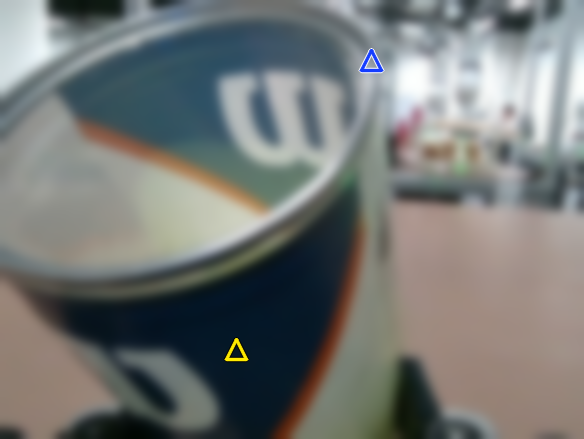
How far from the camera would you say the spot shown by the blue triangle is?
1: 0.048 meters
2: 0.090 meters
2
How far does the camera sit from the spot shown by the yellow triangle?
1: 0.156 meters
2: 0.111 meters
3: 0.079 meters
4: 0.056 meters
3
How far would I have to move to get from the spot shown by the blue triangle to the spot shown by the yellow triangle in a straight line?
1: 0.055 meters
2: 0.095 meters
1
